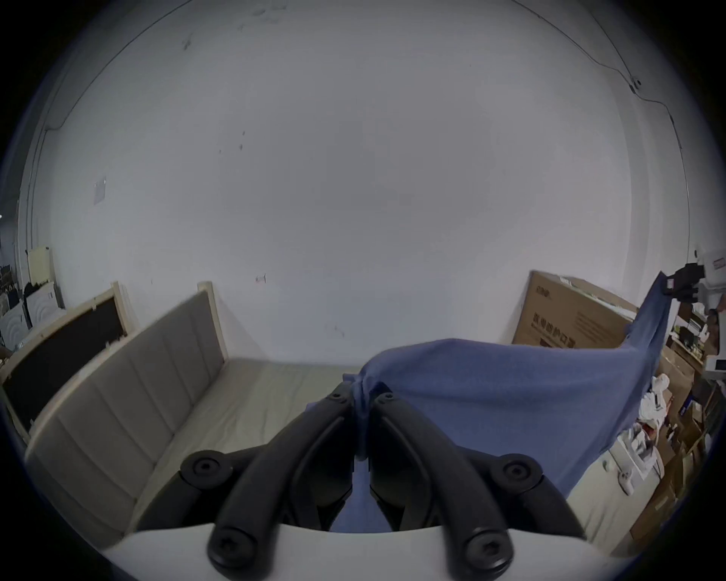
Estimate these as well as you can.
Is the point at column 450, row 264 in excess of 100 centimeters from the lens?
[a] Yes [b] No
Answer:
b
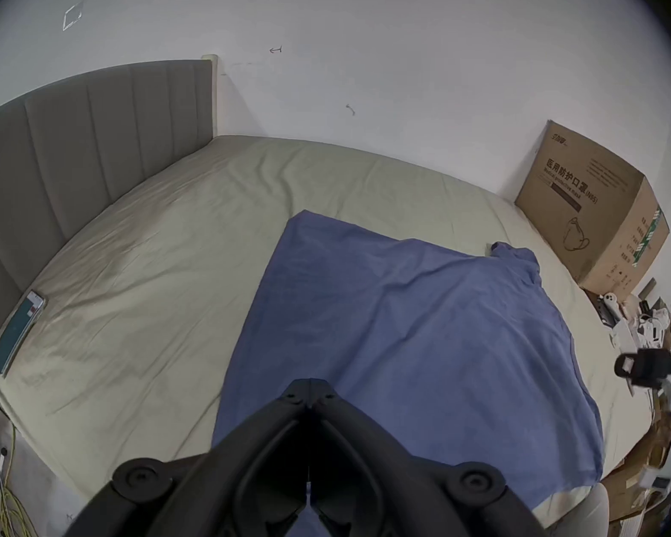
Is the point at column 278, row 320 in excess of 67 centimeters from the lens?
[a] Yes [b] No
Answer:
b
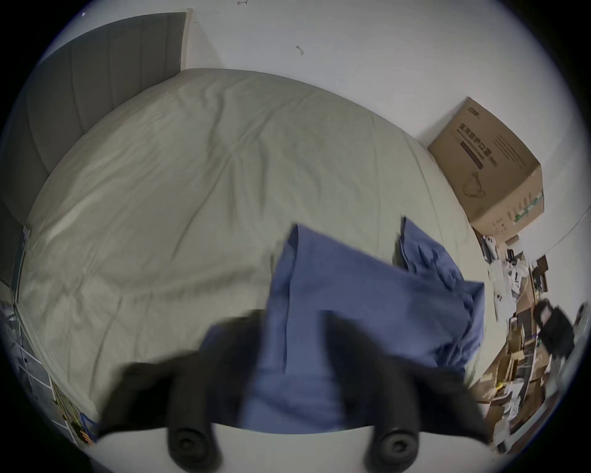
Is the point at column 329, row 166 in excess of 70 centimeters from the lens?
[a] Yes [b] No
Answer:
b
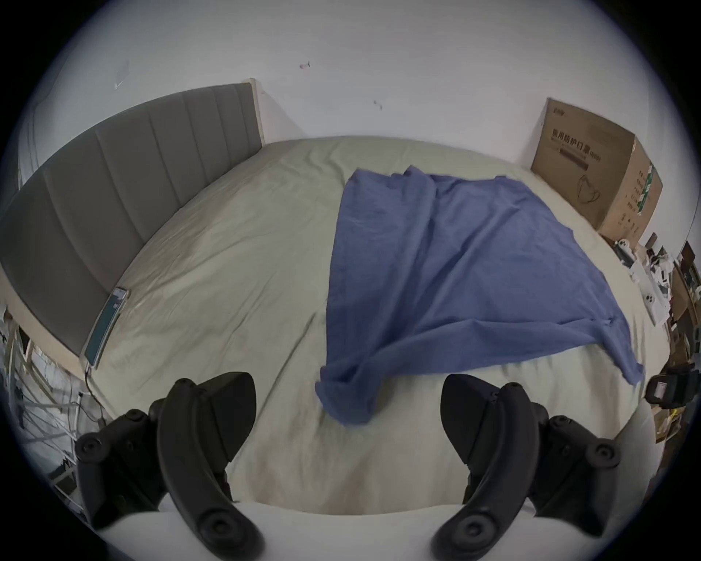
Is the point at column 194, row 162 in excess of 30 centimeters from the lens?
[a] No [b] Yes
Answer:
b
